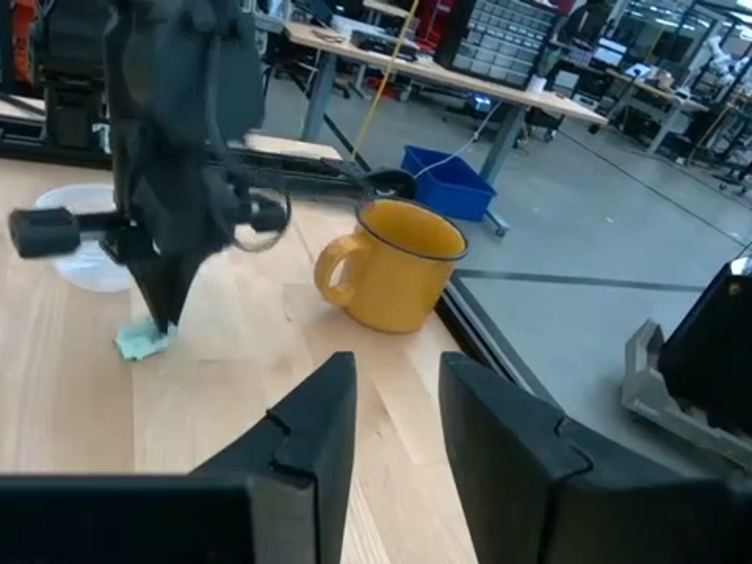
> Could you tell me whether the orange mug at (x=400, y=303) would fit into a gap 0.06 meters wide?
no
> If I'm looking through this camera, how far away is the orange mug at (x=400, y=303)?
0.462 meters
